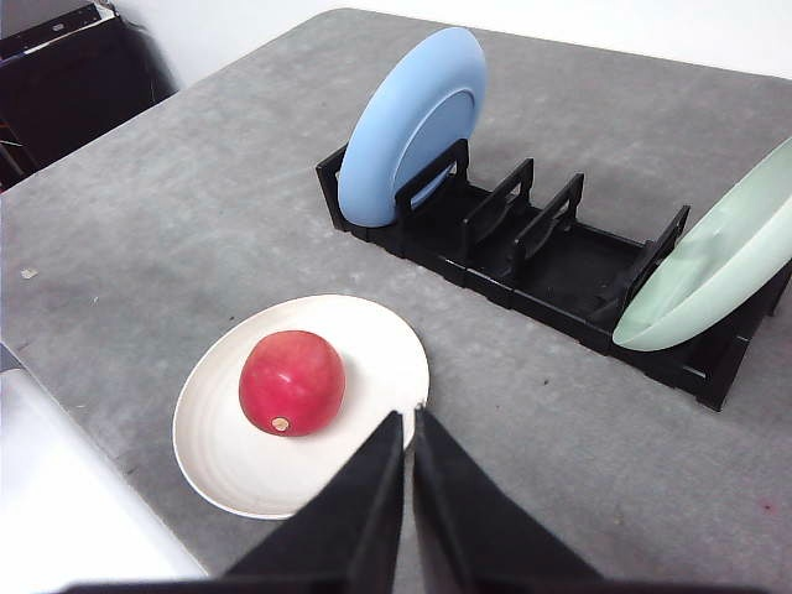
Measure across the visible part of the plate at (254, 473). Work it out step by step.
True size ≈ 20.4 cm
Edge pixels: (181, 470), (412, 330)
Size in the image = √((412 - 181)² + (470 - 330)²) = 270 px
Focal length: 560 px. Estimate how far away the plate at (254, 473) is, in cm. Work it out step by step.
Depth = focal length × true size / size in the image = 560 × 20.4 / 270 = 42.3 cm
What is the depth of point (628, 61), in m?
0.760
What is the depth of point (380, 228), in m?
0.562
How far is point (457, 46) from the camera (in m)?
0.462
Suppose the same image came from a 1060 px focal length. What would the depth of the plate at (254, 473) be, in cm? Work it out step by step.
Depth = focal length × true size / size in the image = 1060 × 20.4 / 270 = 80.1 cm
